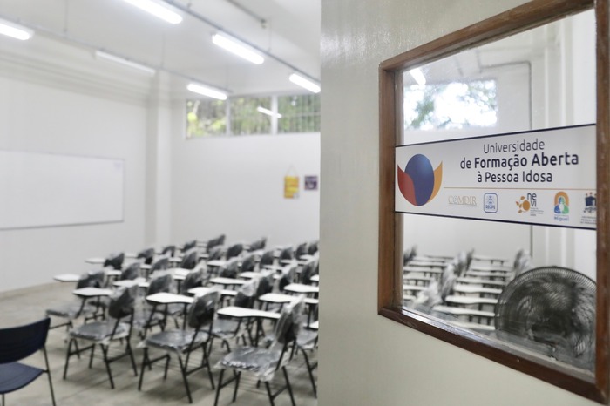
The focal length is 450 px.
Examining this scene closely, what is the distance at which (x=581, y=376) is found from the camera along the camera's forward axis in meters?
1.32

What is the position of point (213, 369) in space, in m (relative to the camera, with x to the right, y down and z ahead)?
(-0.84, 1.54, 4.16)

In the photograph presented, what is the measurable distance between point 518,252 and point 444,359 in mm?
5117

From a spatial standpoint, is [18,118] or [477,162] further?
[18,118]

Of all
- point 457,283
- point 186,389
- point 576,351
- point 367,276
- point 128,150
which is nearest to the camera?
point 576,351

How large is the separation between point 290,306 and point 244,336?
1737mm

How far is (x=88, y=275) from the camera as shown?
4801 millimetres

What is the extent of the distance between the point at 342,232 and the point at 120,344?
3.43 meters

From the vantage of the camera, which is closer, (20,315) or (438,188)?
(438,188)

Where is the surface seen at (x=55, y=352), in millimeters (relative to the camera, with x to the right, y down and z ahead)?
(-2524, 1511, 4547)

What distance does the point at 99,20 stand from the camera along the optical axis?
7430 millimetres

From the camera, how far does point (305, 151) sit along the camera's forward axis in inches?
369

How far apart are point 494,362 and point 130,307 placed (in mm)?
3286

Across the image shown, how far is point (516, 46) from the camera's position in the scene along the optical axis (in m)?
2.62

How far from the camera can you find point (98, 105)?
9.02 metres

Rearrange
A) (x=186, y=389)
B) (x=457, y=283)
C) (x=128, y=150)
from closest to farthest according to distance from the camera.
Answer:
(x=186, y=389)
(x=457, y=283)
(x=128, y=150)

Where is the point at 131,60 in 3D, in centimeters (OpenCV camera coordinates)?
(-277, -227, 716)

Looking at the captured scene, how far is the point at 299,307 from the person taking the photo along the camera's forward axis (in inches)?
134

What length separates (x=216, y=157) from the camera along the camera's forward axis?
33.2 ft

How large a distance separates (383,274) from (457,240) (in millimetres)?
5966

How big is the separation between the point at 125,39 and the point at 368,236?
7.76 meters

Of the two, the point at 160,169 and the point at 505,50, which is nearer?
the point at 505,50

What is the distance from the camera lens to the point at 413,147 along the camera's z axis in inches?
80.5
